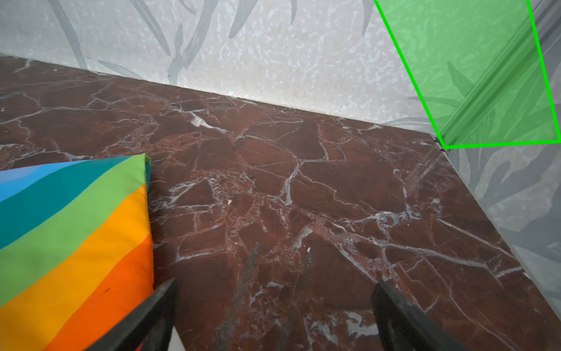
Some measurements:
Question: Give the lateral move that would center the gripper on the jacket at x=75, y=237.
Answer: 14.8 cm left or so.

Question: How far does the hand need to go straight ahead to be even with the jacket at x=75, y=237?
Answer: That'd be 5.5 cm.

